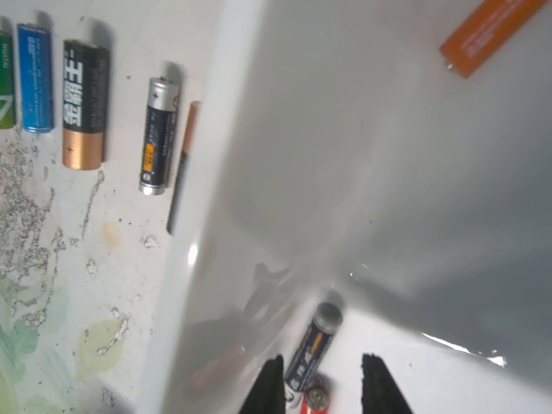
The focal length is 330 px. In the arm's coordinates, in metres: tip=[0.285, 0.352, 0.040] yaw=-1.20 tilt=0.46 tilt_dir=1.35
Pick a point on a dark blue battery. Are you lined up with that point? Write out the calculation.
Dark blue battery: at (35, 67)
Going straight down, the gripper lands at: (336, 329)
Offset right in the image ≈ -0.147 m
Offset up in the image ≈ 0.086 m
Image right, in the arm's axes = (cos(yaw), sin(yaw)) = (cos(-1.20), sin(-1.20)) = (0.362, -0.932)
Image up, in the arm's axes = (-sin(yaw), cos(yaw)) = (0.932, 0.362)
Move = offset right × image right + offset up × image up = -0.147 × (0.362, -0.932) + 0.086 × (0.932, 0.362) = (0.027, 0.168) m
Target = tip + move = (0.285, 0.352) + (0.027, 0.168) = (0.312, 0.520) m
Distance to move = √(0.027² + 0.168²) = 0.170 m
Lined up (within 0.02 m)? 0.170 ≥ 0.02, so no
